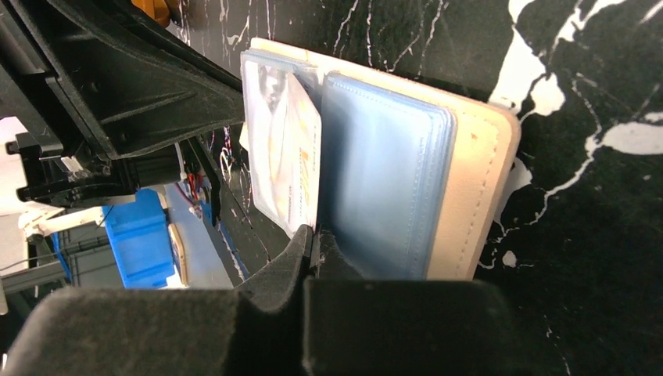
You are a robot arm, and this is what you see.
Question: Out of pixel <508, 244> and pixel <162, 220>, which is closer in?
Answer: pixel <508, 244>

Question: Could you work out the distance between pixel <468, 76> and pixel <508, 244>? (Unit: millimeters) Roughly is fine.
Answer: 46mm

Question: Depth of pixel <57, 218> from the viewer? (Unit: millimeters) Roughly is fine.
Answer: 1200mm

